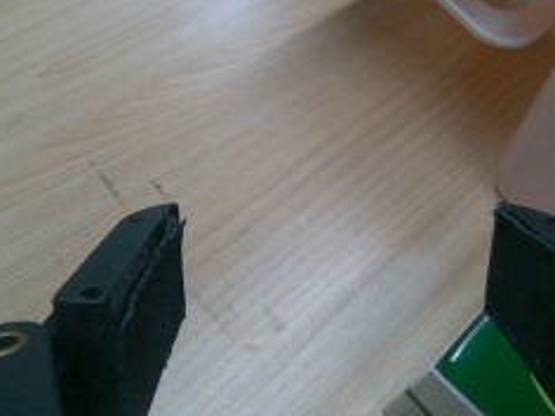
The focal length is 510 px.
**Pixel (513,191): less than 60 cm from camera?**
Yes.

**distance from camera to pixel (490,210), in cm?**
About 28.2 cm.

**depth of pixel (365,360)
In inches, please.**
About 9.3 in.

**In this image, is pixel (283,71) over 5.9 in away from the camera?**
Yes.

